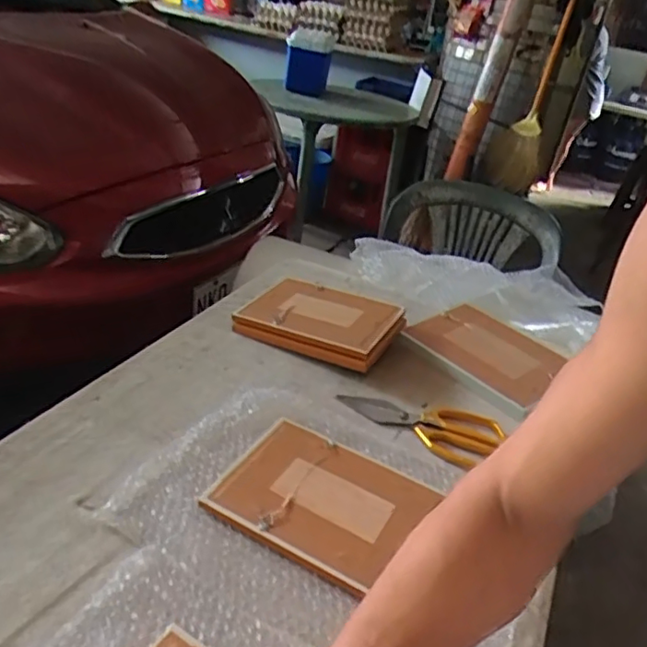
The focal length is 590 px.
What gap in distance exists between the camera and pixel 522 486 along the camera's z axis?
33.9 centimetres

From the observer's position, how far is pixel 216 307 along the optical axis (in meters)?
1.00

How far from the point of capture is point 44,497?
2.047ft

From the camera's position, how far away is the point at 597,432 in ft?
0.98

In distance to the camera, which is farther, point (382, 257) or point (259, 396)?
point (382, 257)

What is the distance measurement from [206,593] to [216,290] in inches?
42.57

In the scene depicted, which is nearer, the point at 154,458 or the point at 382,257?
the point at 154,458

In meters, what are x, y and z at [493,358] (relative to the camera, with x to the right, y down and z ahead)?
(0.273, 0.055, 0.954)

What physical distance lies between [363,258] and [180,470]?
0.82 m

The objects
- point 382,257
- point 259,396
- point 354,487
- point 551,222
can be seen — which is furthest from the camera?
point 551,222

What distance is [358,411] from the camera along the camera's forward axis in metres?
0.82

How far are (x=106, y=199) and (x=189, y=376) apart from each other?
2.084 feet

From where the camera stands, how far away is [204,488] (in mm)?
665

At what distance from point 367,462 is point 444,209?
109.1cm

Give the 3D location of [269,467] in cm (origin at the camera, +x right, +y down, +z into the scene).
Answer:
(-6.2, 16.5, 68.1)

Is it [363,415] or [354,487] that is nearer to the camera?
[354,487]

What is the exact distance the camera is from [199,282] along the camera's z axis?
151.9cm

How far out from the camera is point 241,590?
561 mm

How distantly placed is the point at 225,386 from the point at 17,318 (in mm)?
559

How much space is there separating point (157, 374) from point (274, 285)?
12.52 inches

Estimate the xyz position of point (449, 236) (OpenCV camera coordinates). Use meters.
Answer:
(0.356, -0.246, 1.681)

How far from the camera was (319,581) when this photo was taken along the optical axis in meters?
0.58

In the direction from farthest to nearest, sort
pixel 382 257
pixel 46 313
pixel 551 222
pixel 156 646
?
pixel 551 222, pixel 382 257, pixel 46 313, pixel 156 646
